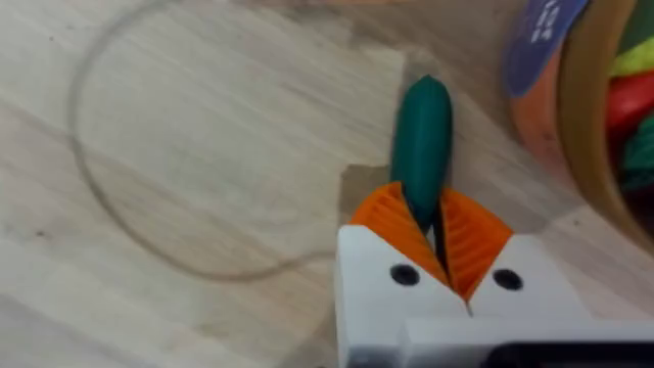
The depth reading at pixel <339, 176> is 0.215m.
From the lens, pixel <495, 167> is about 0.208m away.
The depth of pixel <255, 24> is 0.189m.
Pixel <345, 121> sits 0.204m from the camera.
